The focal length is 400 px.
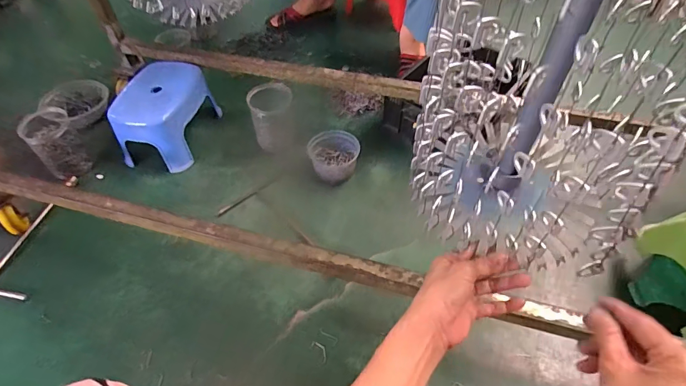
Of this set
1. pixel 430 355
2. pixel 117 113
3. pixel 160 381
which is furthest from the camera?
pixel 117 113

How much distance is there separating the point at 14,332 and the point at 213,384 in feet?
1.303

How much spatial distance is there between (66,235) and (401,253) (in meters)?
0.700

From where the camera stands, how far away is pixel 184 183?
0.967 m

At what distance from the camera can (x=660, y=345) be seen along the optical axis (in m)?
0.284

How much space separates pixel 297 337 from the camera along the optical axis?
706 millimetres

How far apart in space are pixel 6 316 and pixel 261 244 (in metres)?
0.528

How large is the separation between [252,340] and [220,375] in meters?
0.073

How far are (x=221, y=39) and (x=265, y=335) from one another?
962 mm

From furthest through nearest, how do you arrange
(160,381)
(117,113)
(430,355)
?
(117,113) > (160,381) > (430,355)

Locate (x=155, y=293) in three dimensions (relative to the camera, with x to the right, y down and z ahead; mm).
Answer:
(-354, 190, 761)

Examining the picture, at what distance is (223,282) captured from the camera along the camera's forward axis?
0.767 meters

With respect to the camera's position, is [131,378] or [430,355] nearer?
[430,355]

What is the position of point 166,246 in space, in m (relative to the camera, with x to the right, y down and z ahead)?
(-0.359, 0.109, 0.820)

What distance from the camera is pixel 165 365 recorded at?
2.229 feet

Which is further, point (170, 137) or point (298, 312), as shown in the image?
point (170, 137)

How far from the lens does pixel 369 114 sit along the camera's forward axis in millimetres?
1067

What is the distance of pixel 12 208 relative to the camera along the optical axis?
0.839 meters

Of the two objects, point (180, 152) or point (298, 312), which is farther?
point (180, 152)

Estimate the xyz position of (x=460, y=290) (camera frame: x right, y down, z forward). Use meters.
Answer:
(0.112, 0.093, 0.386)

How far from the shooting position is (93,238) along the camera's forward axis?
838 mm

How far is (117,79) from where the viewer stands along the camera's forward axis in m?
1.087

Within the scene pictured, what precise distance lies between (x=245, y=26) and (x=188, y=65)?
416 mm
